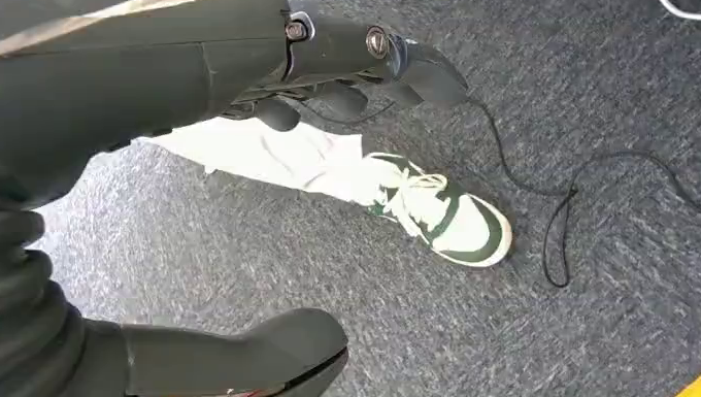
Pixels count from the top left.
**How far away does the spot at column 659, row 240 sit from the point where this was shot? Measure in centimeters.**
Looks like 50.7 centimeters.

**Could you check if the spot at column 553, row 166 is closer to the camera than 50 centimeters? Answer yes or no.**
No.

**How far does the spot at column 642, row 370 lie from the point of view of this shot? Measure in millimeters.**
Close to 483 millimeters.

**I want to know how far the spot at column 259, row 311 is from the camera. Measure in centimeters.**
The spot at column 259, row 311 sits about 88.8 centimeters away.

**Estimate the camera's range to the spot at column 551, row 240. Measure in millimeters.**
580 millimeters.

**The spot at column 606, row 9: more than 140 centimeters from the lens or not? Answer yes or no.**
No.

